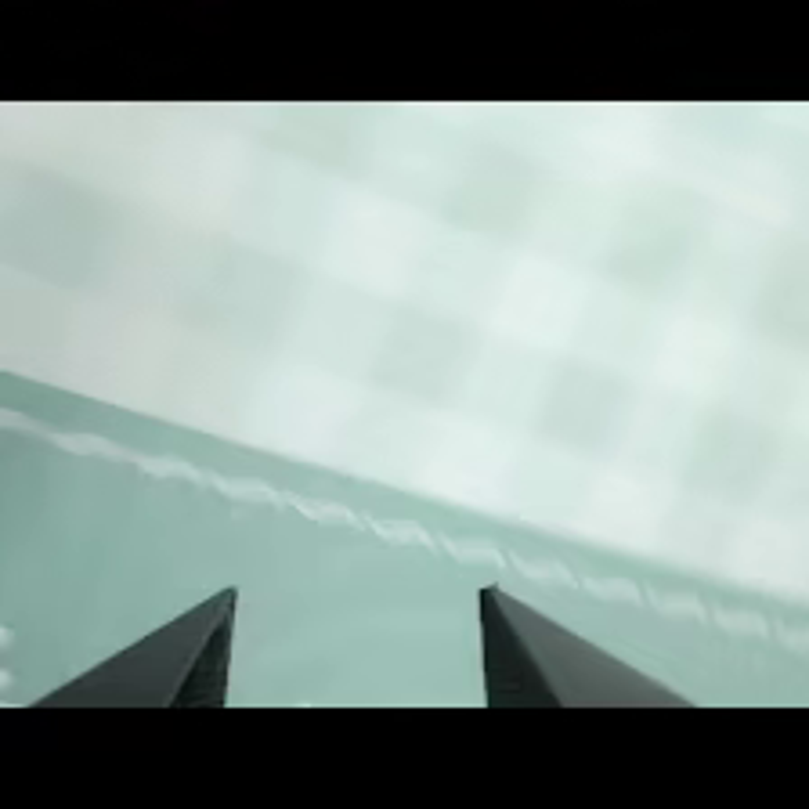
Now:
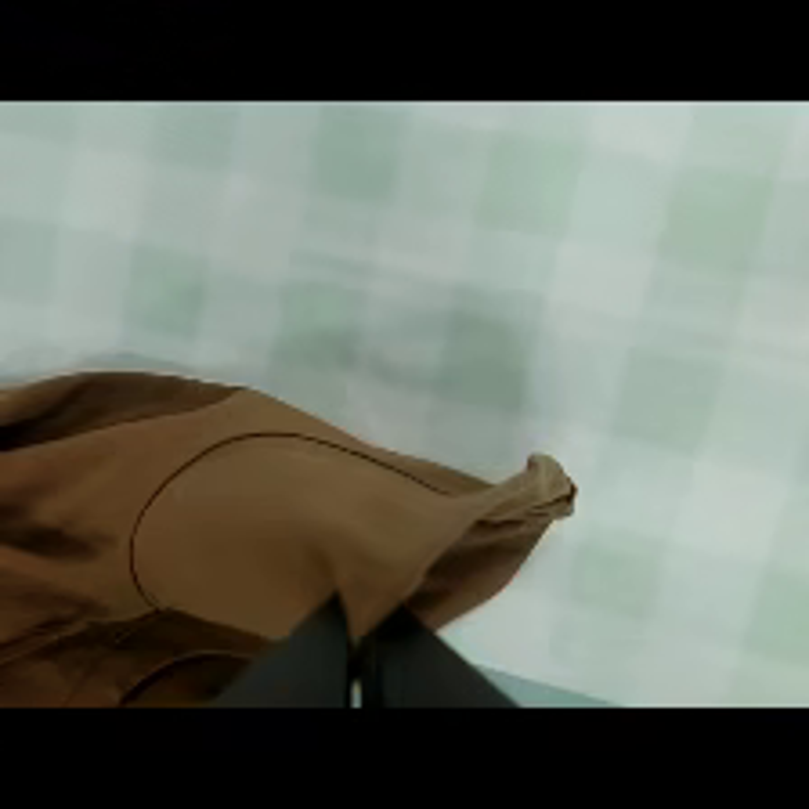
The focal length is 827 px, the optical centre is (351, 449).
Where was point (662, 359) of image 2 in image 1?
[649, 192]
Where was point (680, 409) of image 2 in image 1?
[659, 245]
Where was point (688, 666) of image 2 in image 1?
[639, 504]
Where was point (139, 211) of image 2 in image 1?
out of view
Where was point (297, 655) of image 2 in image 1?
on the gripper
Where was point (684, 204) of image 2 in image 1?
out of view
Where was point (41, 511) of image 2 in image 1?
out of view
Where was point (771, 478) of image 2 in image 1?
[727, 320]
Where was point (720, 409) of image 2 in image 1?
[692, 249]
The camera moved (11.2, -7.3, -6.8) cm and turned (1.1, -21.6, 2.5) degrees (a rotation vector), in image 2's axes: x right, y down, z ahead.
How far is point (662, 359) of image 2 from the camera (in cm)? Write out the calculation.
Same point in image 1: (649, 192)
Lens distortion: small
With the camera's turn undone = (649, 192) rotated by (-1.1, 21.6, -2.5) degrees = (1060, 124)
Shift in x = 1060 - 662 = 398 px
Pixels from centre = 1060 - 351 = 709 px
Depth = (focal length * move right - pixels from centre * move ahead) / shift = (827 * 11.2 - 709 * (-6.8)) / 398 = (9262.4 - (-4821.2)) / 398 = 14083.6 / 398 = 35.4 cm
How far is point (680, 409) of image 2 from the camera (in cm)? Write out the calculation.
Same point in image 1: (659, 245)
Lens distortion: small
With the camera's turn undone = (659, 245) rotated by (-1.1, 21.6, -2.5) degrees = (1080, 187)
Shift in x = 1080 - 680 = 400 px
Pixels from centre = 1080 - 351 = 729 px
Depth = (focal length * move right - pixels from centre * move ahead) / shift = (827 * 11.2 - 729 * (-6.8)) / 400 = (9262.4 - (-4957.2)) / 400 = 14219.6 / 400 = 35.5 cm
